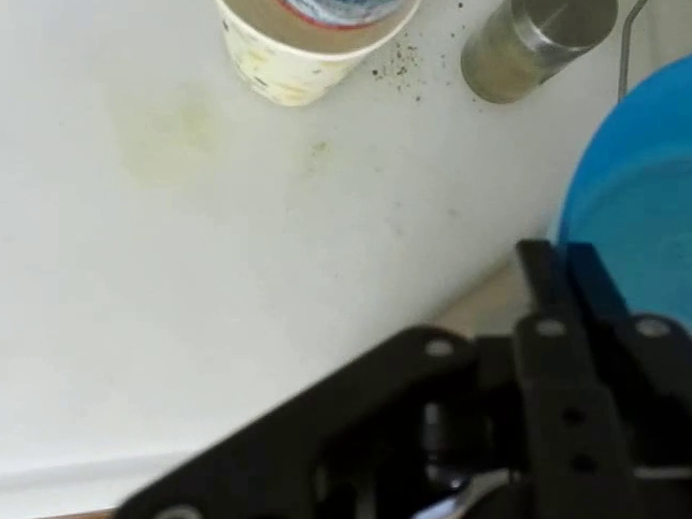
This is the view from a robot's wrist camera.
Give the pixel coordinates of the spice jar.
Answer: (536, 26)
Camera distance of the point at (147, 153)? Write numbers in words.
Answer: Thirty-eight centimetres.
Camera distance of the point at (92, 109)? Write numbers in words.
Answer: Thirty-eight centimetres.
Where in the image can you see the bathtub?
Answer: Not in the image.
